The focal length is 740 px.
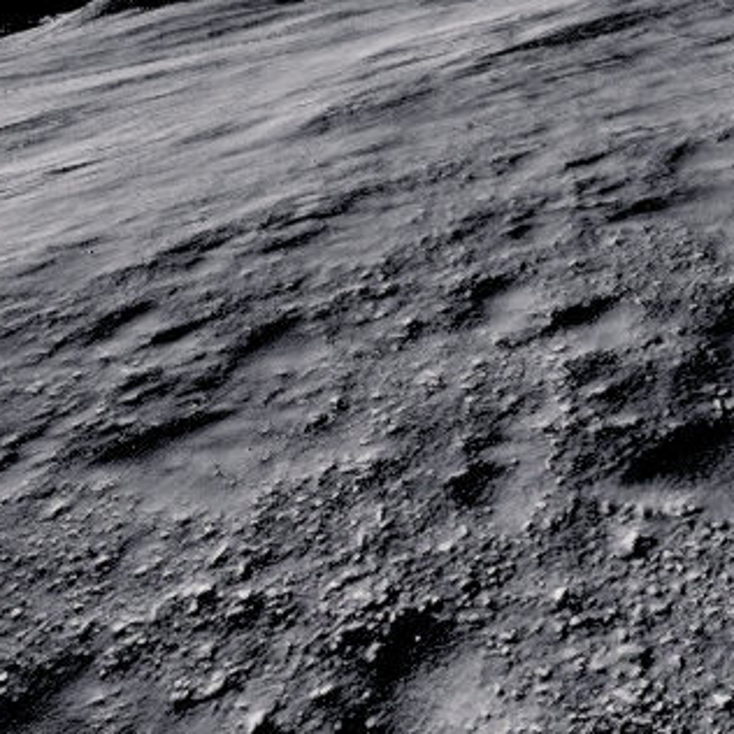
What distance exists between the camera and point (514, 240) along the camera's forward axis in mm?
8222

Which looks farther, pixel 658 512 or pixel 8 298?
pixel 8 298

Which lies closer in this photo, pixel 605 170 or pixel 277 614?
pixel 277 614

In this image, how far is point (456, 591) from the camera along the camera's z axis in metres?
4.33

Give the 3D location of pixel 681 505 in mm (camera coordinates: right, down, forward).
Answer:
(1851, 819, 4601)

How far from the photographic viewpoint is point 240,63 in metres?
30.7

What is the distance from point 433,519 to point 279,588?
3.53 feet

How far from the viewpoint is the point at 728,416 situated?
519 cm

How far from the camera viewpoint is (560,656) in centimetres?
387

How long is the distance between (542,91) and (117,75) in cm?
3187

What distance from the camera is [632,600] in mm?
4089

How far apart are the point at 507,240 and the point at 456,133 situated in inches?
201

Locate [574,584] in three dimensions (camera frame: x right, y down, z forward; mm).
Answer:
(1135, 1201, 4237)

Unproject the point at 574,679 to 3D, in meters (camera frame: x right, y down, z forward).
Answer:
(1.01, 1.53, 3.75)

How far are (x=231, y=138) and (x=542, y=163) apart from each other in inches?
348

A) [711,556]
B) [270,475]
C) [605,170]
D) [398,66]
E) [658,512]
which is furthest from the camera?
[398,66]

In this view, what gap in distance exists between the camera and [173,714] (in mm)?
3928

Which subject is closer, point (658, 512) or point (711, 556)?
point (711, 556)

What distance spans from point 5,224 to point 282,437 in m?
10.6

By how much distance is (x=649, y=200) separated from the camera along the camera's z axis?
8422 mm

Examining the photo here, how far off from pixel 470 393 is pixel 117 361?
12.5 ft

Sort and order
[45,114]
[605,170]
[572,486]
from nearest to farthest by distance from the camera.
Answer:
[572,486] < [605,170] < [45,114]

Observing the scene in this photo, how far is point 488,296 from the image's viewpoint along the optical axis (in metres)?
7.26
